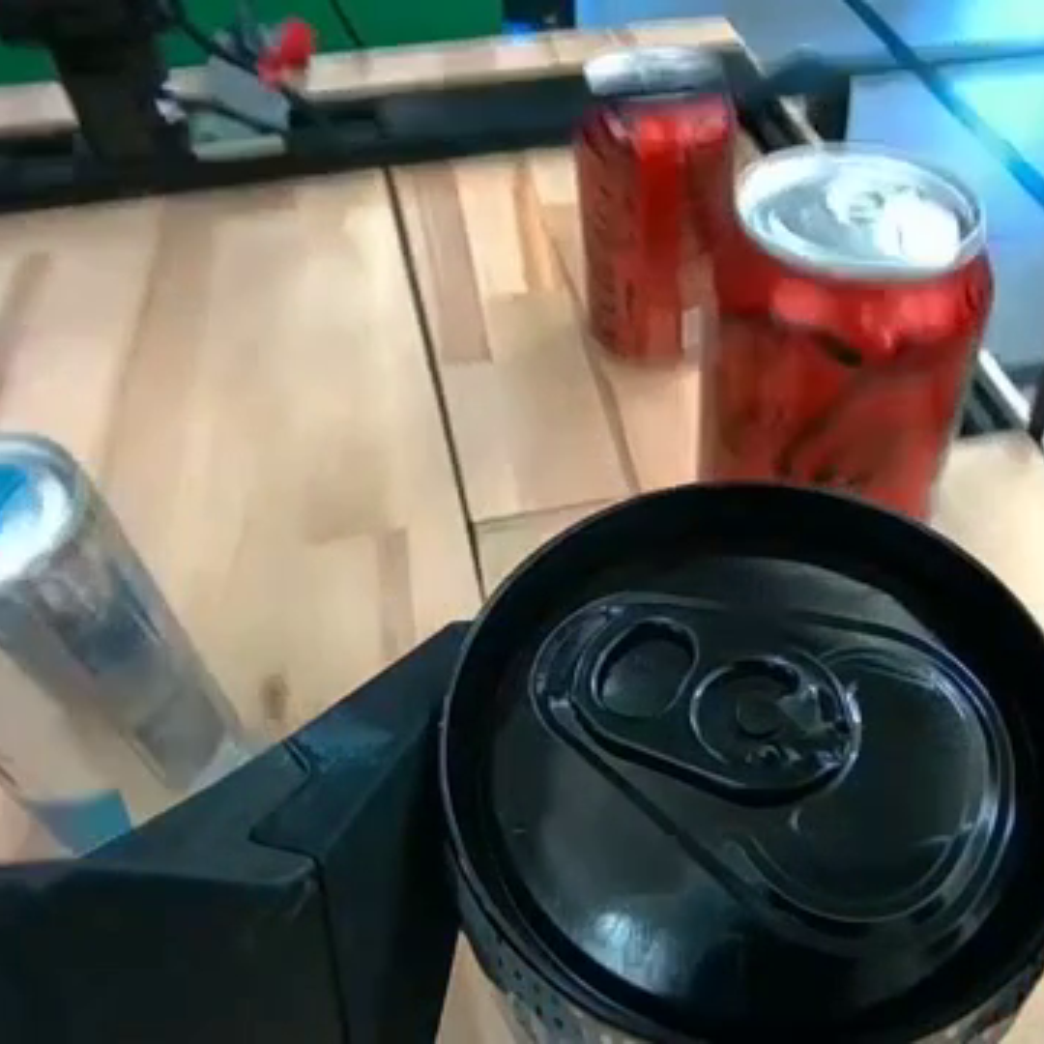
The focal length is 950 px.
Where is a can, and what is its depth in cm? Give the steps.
Pixel: (854, 274)
Endpoints: (719, 300), (976, 347)
Span in the image = sqrt((976 - 719)^2 + (347 - 300)^2) = 261 px
Physical span ≈ 5.7 cm
Depth = focal length * physical span / span in the image = 950 * 5.7 / 261 = 20.7 cm
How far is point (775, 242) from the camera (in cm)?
19.6
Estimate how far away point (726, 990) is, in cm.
7.2
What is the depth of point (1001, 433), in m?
0.34
